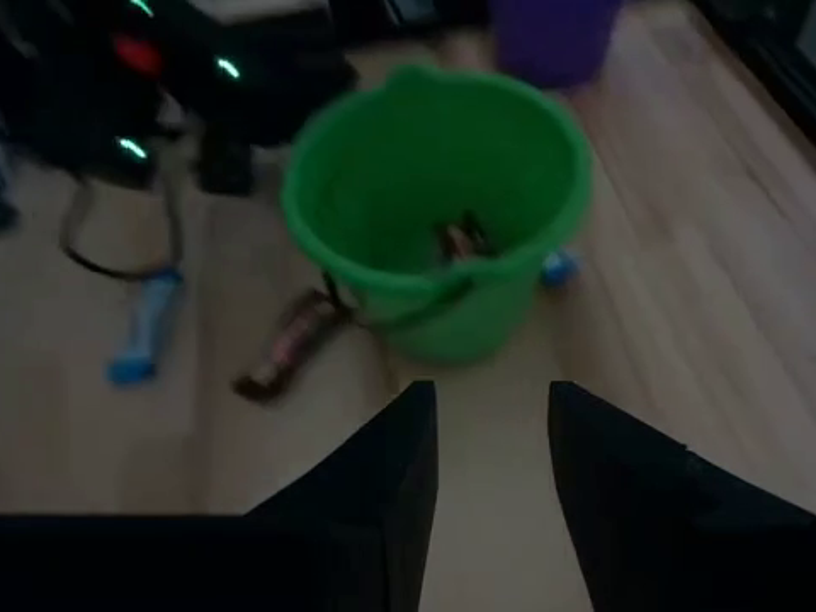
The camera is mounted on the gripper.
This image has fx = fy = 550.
Sideways and up-down adjustment to point the claw at the green bucket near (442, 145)? Use a full sentence.
The end effector points straight at the green bucket after shifting 1.2 cm left and 2.6 cm up.
How far is it, along the gripper's heading, from the fingertips to the green bucket? Use a full sentence.
In the gripper's forward direction, the gap from the tips to the green bucket measures 31.9 cm.
